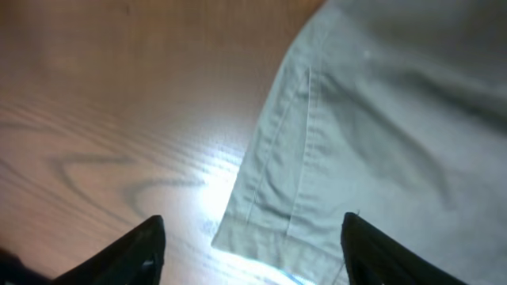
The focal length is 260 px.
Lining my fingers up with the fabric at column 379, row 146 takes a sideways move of 10.4 centimetres to the right.
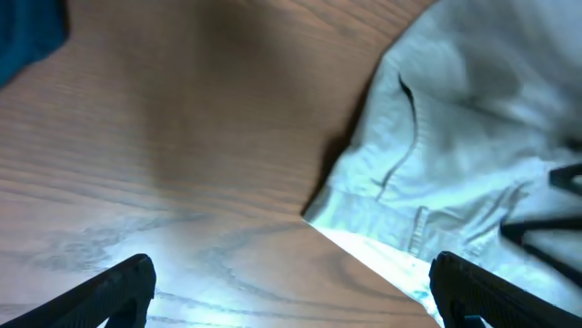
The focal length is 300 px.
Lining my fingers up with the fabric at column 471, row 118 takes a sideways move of 20.0 centimetres to the right.
